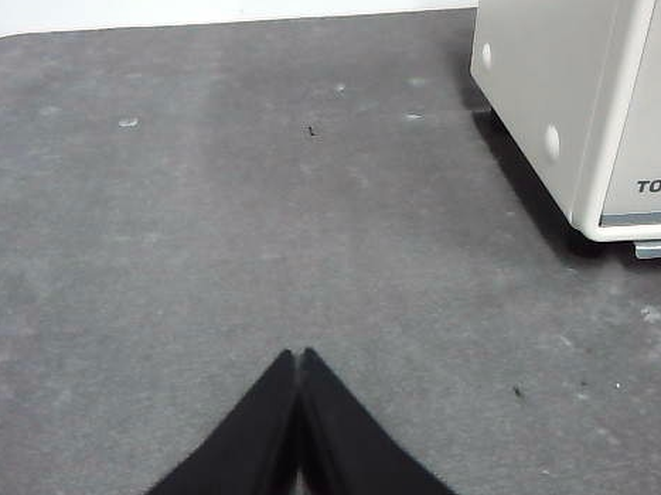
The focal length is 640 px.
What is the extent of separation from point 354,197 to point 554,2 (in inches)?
6.08

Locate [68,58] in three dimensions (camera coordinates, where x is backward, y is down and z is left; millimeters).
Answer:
(-622, -188, 260)

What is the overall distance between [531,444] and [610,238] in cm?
11.3

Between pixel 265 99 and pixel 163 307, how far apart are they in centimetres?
25.9

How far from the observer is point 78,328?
0.31 meters

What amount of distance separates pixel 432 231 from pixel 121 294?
0.569ft

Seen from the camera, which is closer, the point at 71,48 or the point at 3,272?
the point at 3,272

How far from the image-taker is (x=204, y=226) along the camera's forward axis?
37.7 cm

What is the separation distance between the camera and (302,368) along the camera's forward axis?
0.13 metres

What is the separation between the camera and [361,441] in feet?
0.28

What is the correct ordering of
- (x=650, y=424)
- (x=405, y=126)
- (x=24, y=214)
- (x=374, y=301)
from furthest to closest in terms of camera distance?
1. (x=405, y=126)
2. (x=24, y=214)
3. (x=374, y=301)
4. (x=650, y=424)

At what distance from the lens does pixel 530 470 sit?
24.5cm

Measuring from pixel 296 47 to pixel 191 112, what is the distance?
0.17 m

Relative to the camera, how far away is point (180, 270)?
0.34 m

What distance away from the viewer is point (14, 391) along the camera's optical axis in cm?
27.9

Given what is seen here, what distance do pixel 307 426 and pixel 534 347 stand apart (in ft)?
0.70

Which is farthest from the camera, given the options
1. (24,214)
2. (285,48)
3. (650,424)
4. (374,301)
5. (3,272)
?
(285,48)

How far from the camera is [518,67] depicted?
1.219ft

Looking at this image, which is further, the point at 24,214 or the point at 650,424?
the point at 24,214

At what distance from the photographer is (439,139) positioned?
0.46m

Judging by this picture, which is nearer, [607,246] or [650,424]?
[650,424]

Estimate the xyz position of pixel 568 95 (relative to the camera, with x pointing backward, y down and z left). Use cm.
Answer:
(-30.7, -7.2, -11.2)

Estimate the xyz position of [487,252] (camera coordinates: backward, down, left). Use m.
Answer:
(-0.352, 0.002, -0.084)
